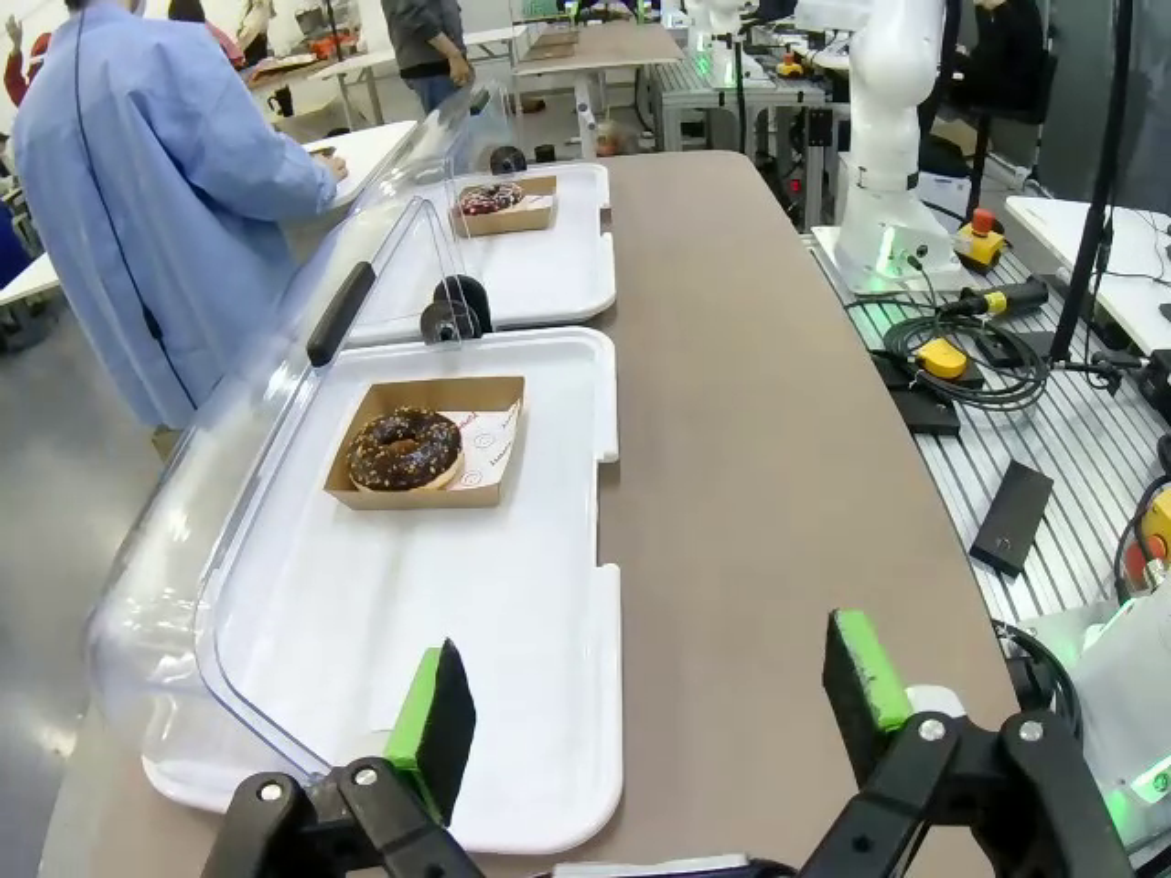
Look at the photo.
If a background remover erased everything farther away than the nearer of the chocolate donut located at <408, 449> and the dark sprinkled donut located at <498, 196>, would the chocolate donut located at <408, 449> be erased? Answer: no
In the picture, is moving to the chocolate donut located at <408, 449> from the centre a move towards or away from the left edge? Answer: towards
